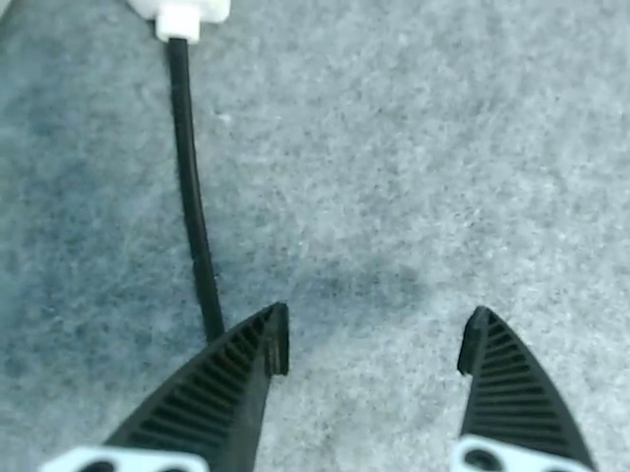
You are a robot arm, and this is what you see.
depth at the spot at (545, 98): 142 mm
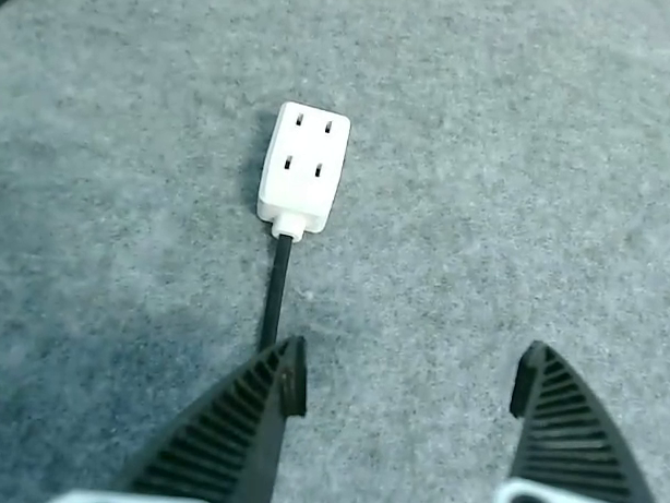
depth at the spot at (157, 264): 183 mm
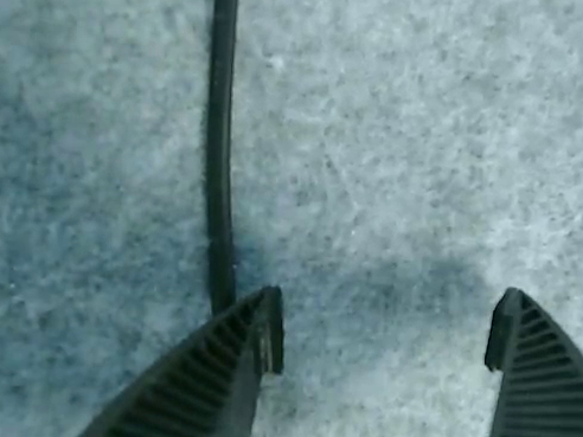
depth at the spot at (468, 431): 125 mm
